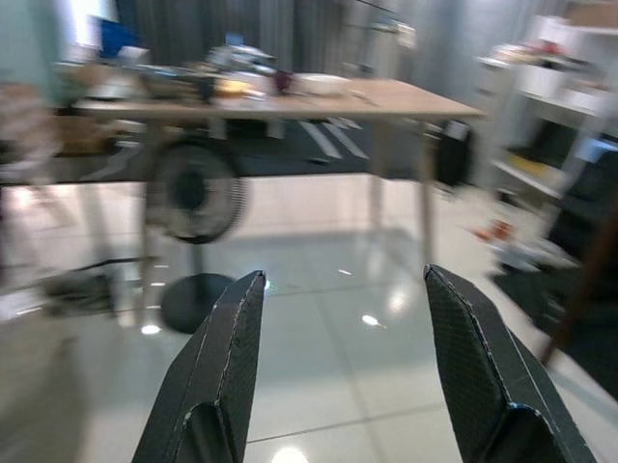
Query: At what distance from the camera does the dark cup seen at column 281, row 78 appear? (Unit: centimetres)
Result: 118.2
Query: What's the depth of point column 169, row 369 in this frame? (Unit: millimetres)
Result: 79
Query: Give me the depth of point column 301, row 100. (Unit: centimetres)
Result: 113.5
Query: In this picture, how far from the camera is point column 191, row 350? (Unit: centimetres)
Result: 8.0
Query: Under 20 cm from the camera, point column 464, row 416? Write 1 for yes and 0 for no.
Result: 1
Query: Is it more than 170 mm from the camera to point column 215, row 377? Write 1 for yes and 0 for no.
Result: 0
